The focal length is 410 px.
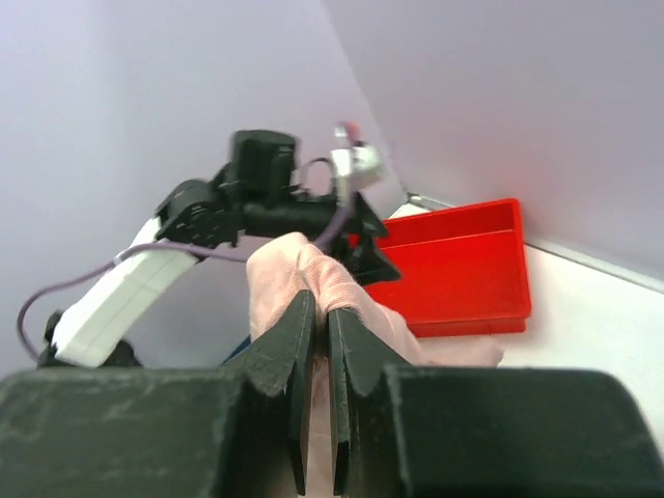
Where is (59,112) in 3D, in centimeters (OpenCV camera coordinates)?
(-42.8, -21.4, 64.0)

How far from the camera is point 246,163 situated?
1.388 feet

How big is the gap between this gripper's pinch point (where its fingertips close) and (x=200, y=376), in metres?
0.117

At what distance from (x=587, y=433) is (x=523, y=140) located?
77.3 centimetres

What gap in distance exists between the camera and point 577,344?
2.125ft

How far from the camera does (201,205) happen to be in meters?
0.414

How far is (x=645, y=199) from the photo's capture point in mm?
608

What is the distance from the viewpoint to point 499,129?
2.393ft

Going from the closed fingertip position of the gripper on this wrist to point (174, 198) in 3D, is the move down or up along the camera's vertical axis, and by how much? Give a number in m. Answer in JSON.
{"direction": "up", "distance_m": 0.071}

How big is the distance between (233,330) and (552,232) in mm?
730

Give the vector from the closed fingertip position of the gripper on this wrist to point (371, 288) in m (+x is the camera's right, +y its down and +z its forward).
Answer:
(0.097, 0.074, 0.769)

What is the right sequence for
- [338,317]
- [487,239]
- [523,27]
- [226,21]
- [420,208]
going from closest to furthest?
[338,317]
[523,27]
[226,21]
[487,239]
[420,208]

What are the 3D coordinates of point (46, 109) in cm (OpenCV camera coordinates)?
(-44.2, -21.5, 62.8)

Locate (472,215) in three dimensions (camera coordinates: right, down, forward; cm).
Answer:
(30.6, -6.9, 87.5)

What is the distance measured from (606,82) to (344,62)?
530mm

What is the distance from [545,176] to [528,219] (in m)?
0.139

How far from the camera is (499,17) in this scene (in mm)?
577

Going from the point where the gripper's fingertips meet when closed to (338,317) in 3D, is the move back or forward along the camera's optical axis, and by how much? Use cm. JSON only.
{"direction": "back", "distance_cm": 4.0}

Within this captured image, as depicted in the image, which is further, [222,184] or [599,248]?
[599,248]

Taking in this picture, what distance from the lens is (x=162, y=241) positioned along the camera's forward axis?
1.382 ft

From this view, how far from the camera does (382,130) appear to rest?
1014mm

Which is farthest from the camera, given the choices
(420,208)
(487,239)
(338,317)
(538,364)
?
(420,208)

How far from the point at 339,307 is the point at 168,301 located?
0.819m

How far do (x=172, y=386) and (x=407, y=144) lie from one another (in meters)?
1.002

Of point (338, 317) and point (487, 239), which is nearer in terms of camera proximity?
point (338, 317)

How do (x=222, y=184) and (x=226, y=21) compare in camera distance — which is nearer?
(x=222, y=184)

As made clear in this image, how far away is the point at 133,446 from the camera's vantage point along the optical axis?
0.096 ft
